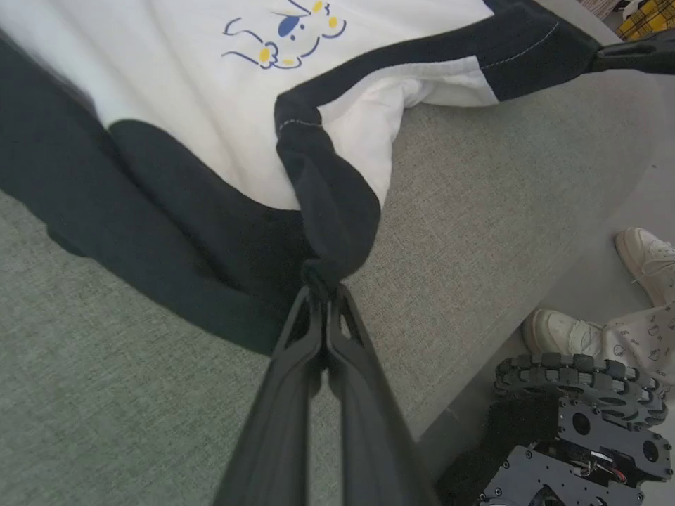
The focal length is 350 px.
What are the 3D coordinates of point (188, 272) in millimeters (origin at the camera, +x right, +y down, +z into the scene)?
(-56, 7, 129)

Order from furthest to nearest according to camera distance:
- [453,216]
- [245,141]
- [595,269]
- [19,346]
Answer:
[595,269], [453,216], [245,141], [19,346]

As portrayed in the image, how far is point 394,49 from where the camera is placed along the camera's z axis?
0.192m

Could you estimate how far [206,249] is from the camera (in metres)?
0.138

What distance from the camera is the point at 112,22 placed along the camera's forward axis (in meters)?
0.163

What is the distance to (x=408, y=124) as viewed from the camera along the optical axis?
0.728ft

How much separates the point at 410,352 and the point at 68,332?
0.154 m

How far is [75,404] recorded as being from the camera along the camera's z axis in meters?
0.127

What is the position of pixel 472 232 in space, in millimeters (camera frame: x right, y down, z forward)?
(84, -13, 218)

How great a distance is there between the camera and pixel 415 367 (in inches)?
7.46

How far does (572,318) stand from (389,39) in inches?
24.94

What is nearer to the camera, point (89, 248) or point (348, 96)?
point (89, 248)

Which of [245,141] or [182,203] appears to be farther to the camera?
[245,141]

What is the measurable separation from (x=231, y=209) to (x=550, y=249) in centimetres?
22.3

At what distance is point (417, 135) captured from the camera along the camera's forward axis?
0.222 m

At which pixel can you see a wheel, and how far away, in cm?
(581, 380), 43.3 cm

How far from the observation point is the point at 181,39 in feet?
0.597

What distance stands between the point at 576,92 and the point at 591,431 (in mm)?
391
